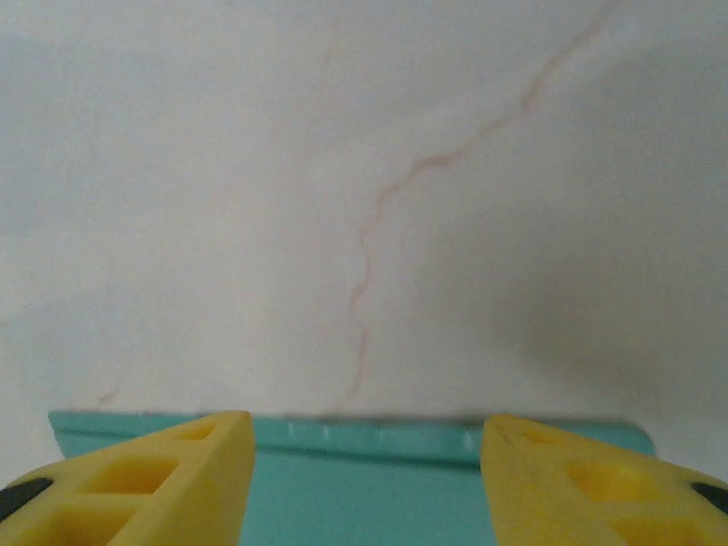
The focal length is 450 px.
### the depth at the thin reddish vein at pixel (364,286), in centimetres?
around 12.0 centimetres

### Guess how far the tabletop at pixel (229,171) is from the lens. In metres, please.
around 0.133 metres

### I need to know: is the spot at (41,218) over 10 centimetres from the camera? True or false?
true

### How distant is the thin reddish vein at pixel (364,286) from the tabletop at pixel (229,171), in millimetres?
around 54 millimetres

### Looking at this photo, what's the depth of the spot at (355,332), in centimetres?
around 12.6 centimetres

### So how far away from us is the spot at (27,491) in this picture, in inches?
around 2.4 inches

